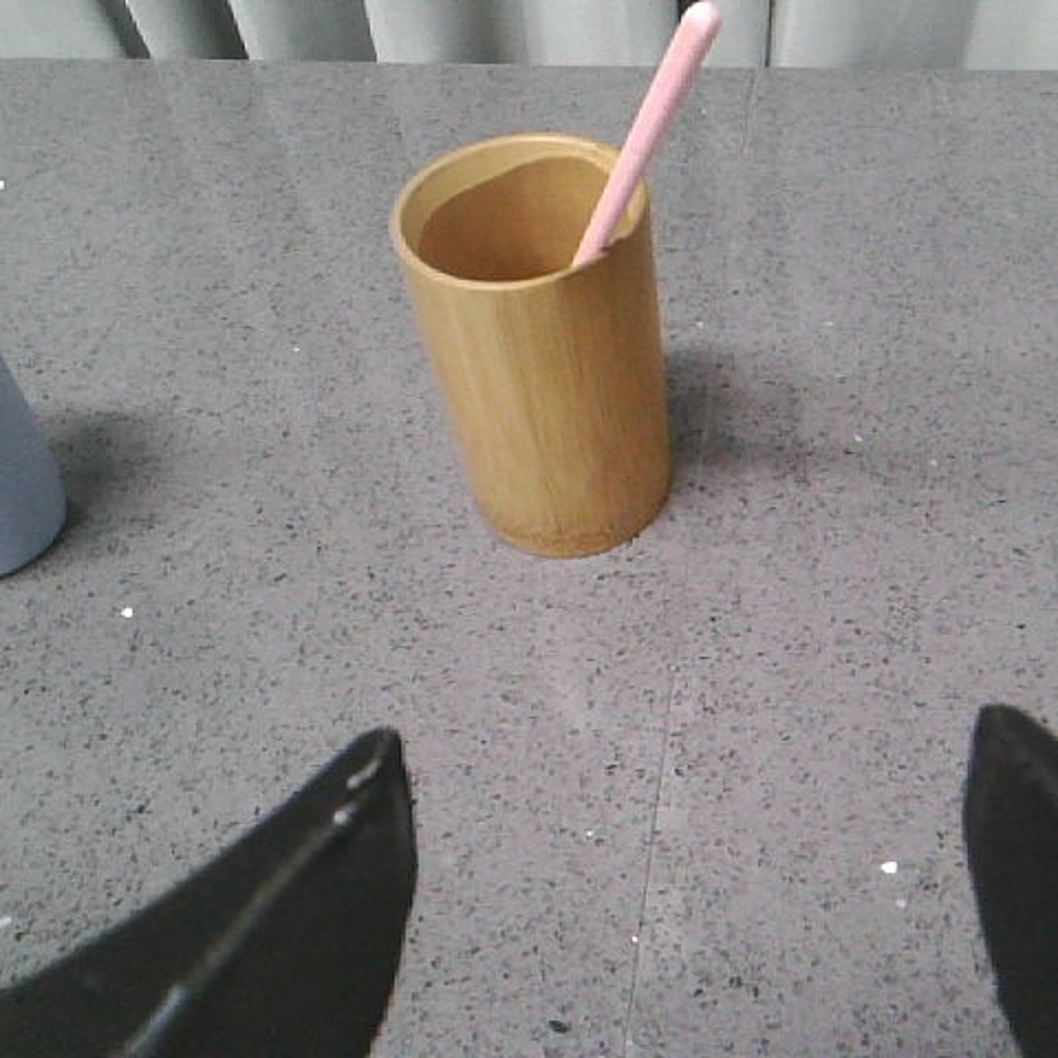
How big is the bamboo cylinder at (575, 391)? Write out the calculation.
Physical size ≈ 14.7 cm
Edges: (496, 140), (622, 541)
Size in the image = √((622 - 496)² + (541 - 140)²) = 420 px
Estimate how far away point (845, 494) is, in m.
0.424
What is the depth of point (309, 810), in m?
0.093
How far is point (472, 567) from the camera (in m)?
0.408
